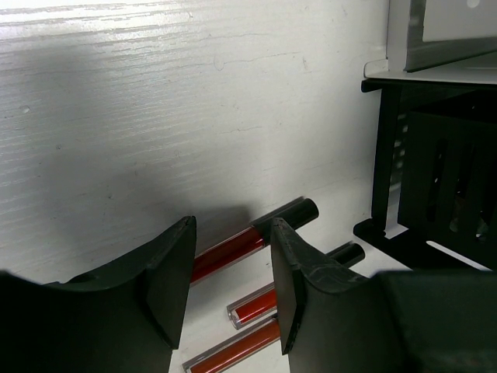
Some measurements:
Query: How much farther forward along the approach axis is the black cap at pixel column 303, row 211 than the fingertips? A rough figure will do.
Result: 0.02 meters.
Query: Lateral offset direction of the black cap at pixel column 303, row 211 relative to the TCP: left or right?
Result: Right.
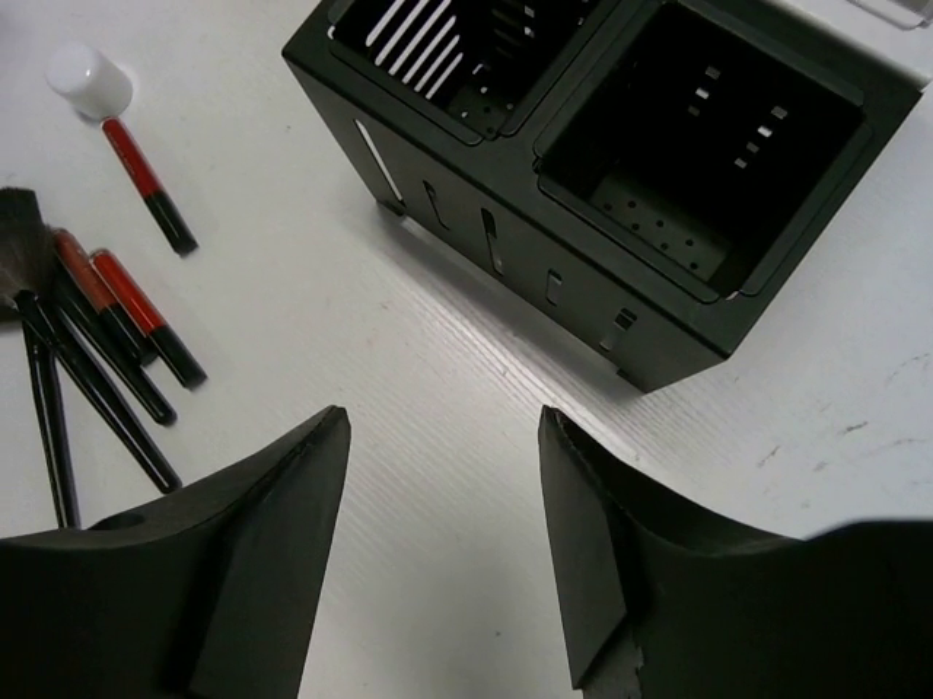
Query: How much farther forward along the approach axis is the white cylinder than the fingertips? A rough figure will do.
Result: 0.26 meters.
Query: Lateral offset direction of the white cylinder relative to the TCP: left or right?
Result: Left.
